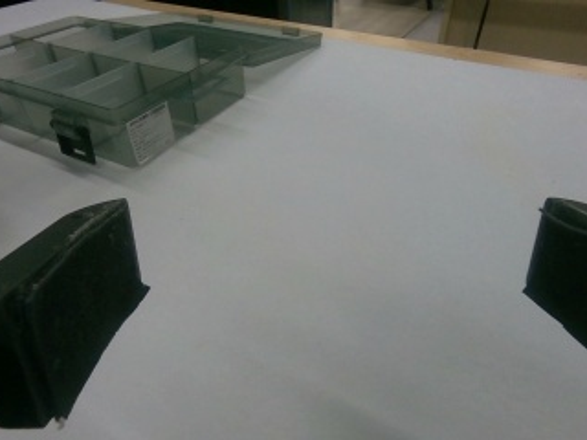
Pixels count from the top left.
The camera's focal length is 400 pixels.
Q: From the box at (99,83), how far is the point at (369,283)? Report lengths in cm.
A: About 21.7 centimetres, straight-line.
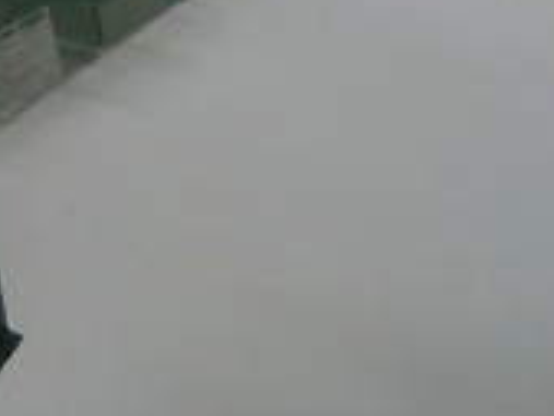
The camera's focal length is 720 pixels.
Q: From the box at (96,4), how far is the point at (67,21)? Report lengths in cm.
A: About 1.7 centimetres, straight-line.
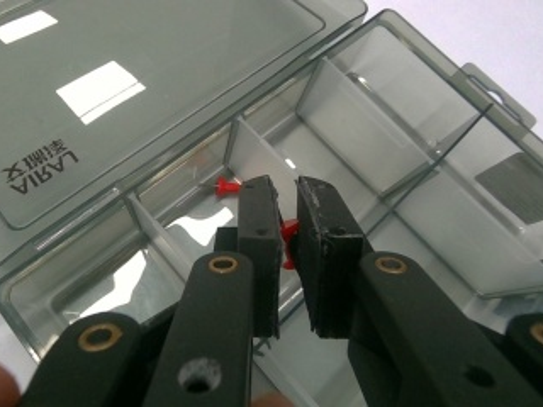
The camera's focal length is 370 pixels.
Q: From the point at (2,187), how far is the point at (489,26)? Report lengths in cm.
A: About 29.3 centimetres, straight-line.
